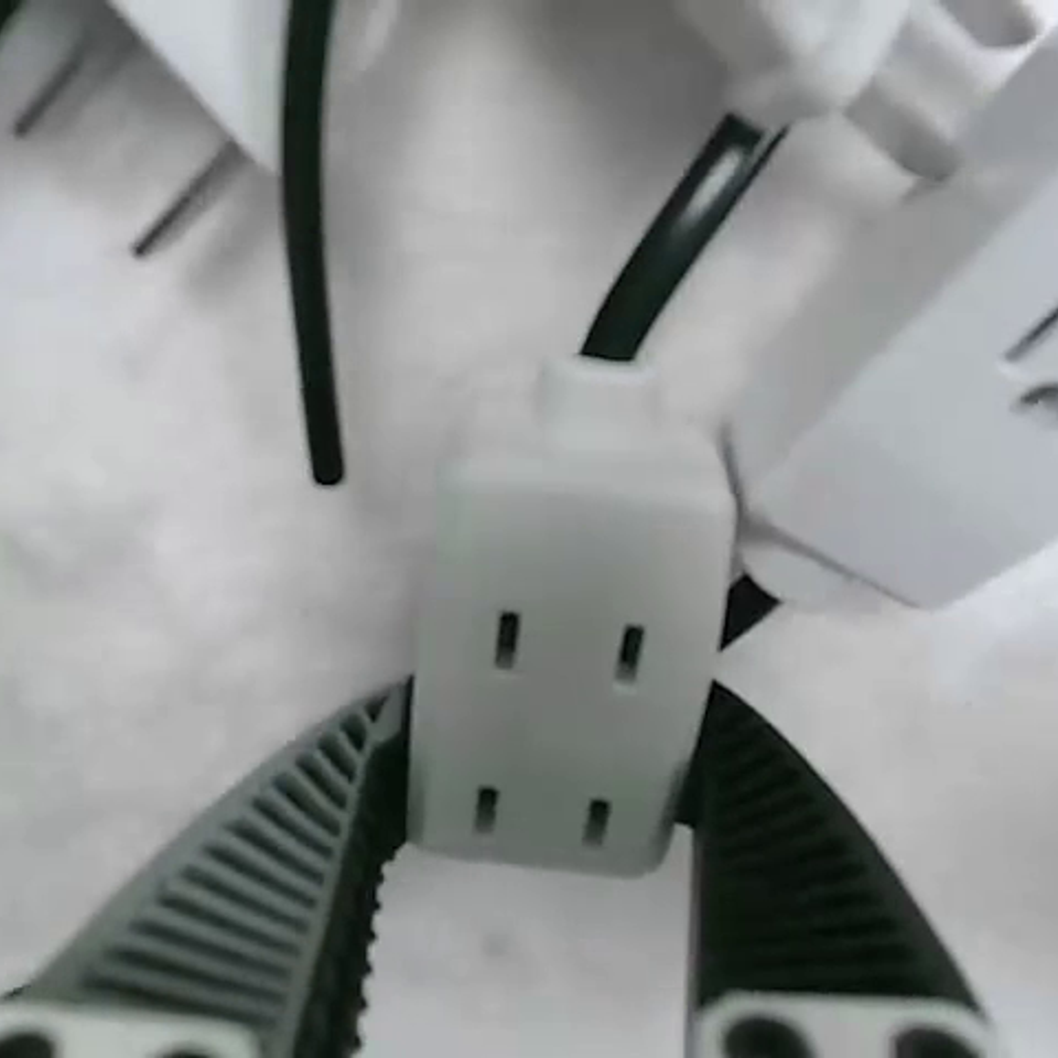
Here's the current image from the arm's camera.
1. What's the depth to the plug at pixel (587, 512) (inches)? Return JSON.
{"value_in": 3.5}
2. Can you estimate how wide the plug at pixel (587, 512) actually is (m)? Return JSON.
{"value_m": 0.028}
